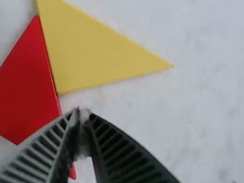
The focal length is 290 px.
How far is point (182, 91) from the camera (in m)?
0.159
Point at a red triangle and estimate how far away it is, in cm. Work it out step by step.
Location: (19, 87)
Edge pixels: (2, 65), (58, 102)
Apparent span = √((58 - 2)² + (102 - 65)²) = 67 px
Actual span ≈ 3.7 cm
Depth = focal length × actual span / apparent span = 290 × 3.7 / 67 = 16.0 cm
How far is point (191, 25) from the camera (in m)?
0.161
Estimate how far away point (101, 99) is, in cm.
15.9
